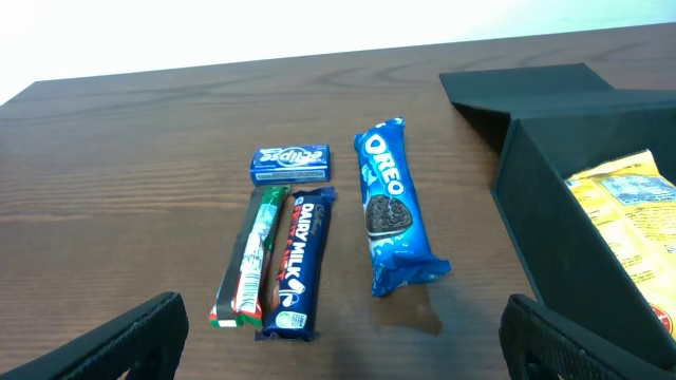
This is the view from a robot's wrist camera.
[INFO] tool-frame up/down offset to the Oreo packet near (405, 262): down 0.071 m
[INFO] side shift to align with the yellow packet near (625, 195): right 0.203 m
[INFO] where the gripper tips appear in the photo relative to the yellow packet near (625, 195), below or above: below
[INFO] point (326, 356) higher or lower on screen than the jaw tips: lower
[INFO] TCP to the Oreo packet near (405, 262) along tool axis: 0.113 m
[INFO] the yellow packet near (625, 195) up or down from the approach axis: down
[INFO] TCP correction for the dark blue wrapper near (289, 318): left 0.033 m, down 0.102 m
